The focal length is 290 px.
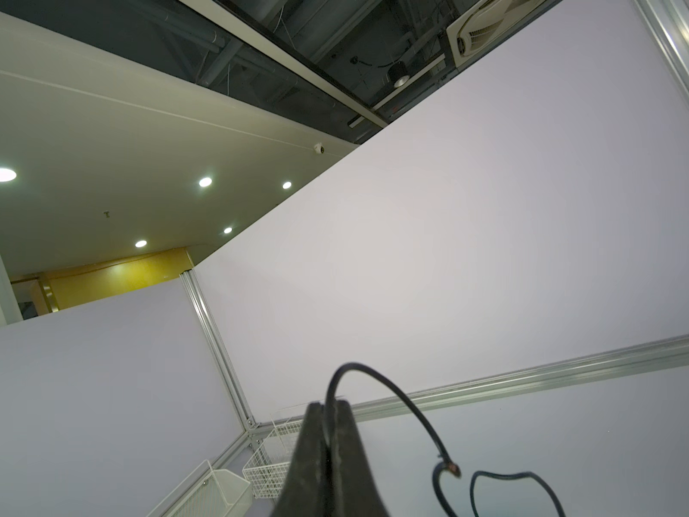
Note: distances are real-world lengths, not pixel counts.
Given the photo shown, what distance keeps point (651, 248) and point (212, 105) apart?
219.4cm

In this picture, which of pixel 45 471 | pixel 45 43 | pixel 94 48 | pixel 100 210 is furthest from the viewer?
pixel 100 210

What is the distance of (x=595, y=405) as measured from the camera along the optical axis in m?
0.571

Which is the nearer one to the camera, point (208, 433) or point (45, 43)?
point (208, 433)

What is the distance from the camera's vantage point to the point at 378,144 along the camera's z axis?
64.3cm

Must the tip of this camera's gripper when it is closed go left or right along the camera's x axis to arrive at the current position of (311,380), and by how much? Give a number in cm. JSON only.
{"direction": "left", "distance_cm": 8.9}

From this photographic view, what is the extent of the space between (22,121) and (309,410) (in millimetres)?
2149

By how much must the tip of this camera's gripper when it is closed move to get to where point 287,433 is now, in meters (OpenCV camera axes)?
(-0.170, 0.455, 0.801)

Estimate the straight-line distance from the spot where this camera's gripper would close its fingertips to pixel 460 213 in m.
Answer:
0.580

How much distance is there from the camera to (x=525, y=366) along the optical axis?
611 millimetres

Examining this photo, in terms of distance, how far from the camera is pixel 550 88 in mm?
516

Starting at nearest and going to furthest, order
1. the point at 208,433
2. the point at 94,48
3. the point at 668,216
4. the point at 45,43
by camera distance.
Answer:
1. the point at 668,216
2. the point at 208,433
3. the point at 45,43
4. the point at 94,48

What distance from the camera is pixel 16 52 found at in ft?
3.552

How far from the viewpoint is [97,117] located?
1.523m

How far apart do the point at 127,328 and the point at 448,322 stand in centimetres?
83.1

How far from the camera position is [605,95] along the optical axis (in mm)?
493

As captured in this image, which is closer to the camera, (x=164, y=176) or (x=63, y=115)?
(x=63, y=115)

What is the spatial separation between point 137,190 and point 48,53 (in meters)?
1.255

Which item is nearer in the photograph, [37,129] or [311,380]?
[311,380]

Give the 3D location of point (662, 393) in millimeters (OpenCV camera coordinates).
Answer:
(530, 212, 532)

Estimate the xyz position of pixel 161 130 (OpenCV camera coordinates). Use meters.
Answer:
(-1.234, -0.807, 1.849)

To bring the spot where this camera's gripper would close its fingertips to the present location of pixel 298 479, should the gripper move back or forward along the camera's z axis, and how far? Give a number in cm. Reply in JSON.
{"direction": "back", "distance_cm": 3.1}

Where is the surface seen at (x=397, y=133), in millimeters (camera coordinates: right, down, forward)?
(111, -250, 623)

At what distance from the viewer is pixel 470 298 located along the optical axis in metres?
0.628

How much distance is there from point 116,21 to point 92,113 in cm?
49.7

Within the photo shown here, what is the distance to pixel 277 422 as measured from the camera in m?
0.912

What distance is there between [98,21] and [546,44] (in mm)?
2032
